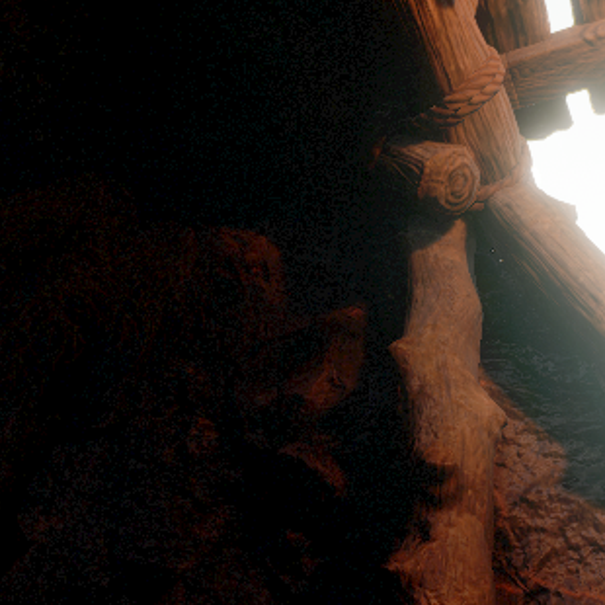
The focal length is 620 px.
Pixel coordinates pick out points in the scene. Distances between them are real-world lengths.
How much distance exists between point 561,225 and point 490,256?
623 millimetres

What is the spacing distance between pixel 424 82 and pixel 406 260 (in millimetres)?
843

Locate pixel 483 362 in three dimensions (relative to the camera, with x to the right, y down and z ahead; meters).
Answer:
(0.84, 0.27, 2.79)

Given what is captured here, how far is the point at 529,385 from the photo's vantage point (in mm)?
2634

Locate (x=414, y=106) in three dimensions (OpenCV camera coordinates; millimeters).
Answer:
(510, -880, 2679)

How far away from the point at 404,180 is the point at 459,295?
0.57m

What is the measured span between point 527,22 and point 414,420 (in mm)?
1924

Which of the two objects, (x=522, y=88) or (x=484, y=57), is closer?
(x=484, y=57)

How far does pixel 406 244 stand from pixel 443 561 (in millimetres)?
1446

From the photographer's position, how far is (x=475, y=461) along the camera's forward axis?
2204 millimetres

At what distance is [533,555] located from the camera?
83.8 inches

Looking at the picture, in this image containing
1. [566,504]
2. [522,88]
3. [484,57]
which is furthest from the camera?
[522,88]

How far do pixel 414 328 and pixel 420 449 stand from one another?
0.57 metres

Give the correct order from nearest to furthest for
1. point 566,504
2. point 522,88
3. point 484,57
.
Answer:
point 566,504 → point 484,57 → point 522,88

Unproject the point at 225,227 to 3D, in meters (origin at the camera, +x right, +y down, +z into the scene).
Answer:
(-0.38, -0.42, 3.47)

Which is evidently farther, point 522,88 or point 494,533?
point 522,88

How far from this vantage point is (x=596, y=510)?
6.95ft

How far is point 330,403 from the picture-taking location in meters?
2.92

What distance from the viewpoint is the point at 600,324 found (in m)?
2.18

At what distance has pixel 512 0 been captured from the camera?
267 centimetres

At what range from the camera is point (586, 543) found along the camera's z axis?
2.06 m

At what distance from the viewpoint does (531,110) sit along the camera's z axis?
3.10 m
